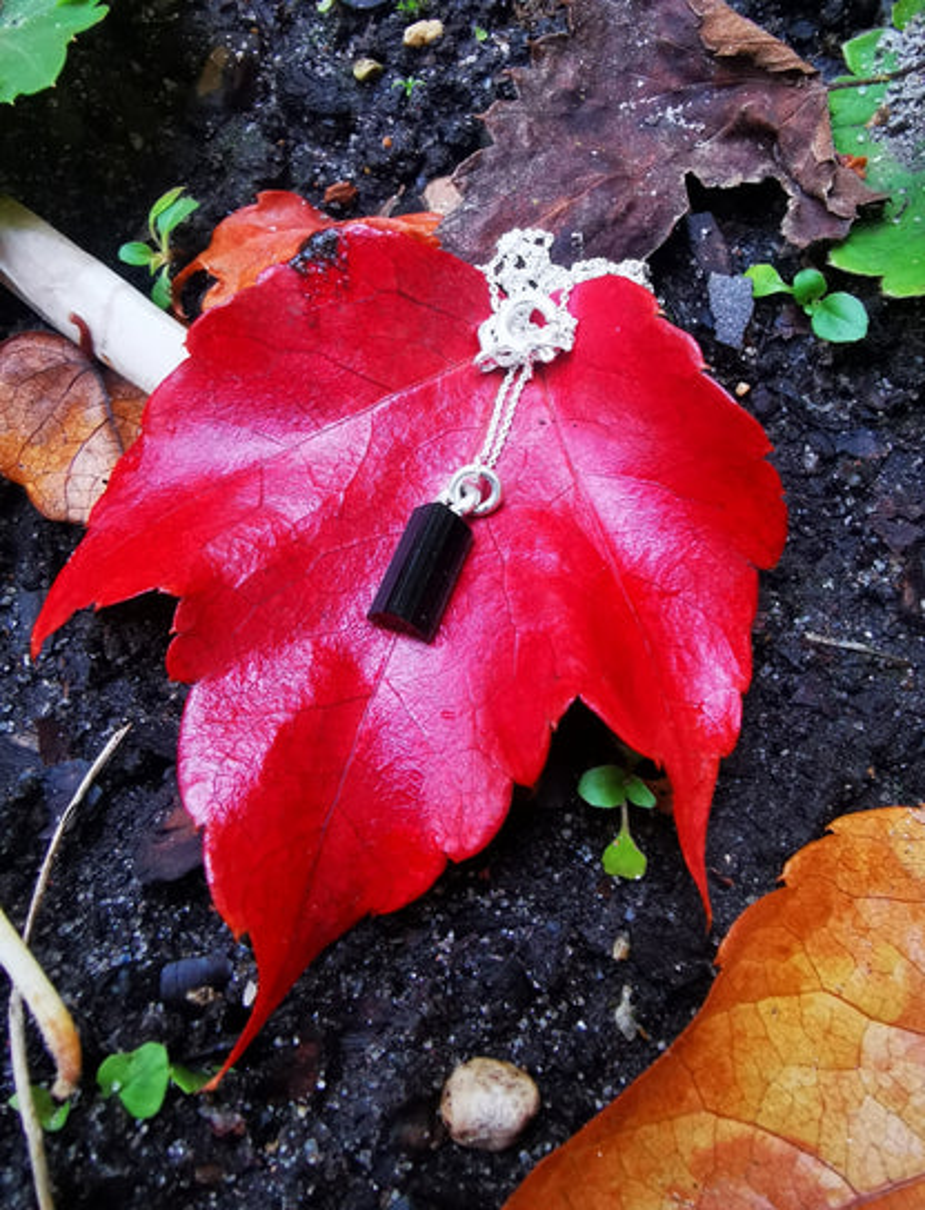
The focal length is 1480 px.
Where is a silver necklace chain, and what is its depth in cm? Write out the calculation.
Position in the image: (521, 345)
Edge pixels: (461, 514), (552, 236)
Apparent span = sqrt((552 - 461)^2 + (514 - 236)^2) = 293 px
True span: about 4.1 cm
Distance from the camera = focal length * true span / apparent span = 1480 * 4.1 / 293 = 20.7 cm
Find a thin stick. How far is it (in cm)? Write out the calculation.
Position in the image: (65, 824)
Edge pixels: (23, 939), (127, 723)
Apparent span = sqrt((127 - 23)^2 + (939 - 723)^2) = 240 px
True span: about 3.2 cm
Distance from the camera = focal length * true span / apparent span = 1480 * 3.2 / 240 = 19.7 cm
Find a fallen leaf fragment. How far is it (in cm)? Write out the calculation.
Position in the image: (528, 603)
Edge pixels: (181, 784), (694, 350)
Apparent span = sqrt((694 - 181)^2 + (784 - 350)^2) = 672 px
True span: about 8.8 cm
Distance from the camera = focal length * true span / apparent span = 1480 * 8.8 / 672 = 19.4 cm
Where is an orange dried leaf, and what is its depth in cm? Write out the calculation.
Position in the image: (274, 241)
Edge pixels: (174, 279), (436, 214)
Apparent span = sqrt((436 - 174)^2 + (279 - 214)^2) = 270 px
True span: about 4.4 cm
Distance from the camera = focal length * true span / apparent span = 1480 * 4.4 / 270 = 24.1 cm
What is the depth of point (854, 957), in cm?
17.8
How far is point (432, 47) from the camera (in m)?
0.262
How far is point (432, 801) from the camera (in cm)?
18.6
